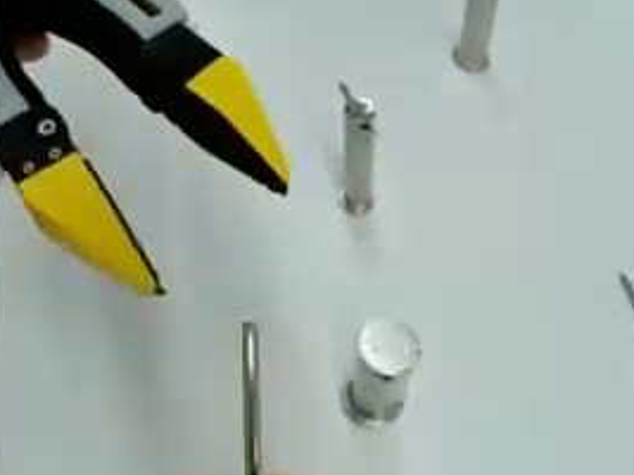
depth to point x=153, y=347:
8.3 in
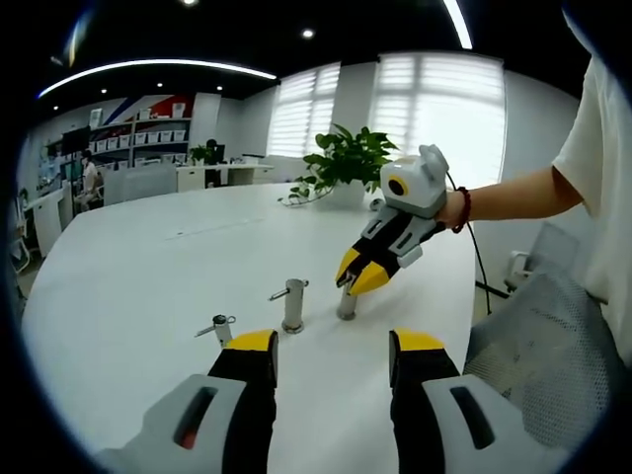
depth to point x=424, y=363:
2.7 in
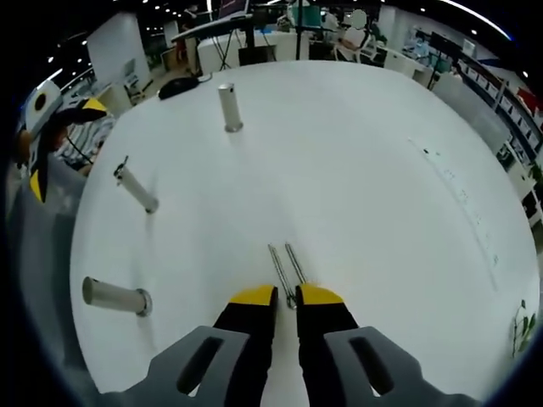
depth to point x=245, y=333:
2.5 in
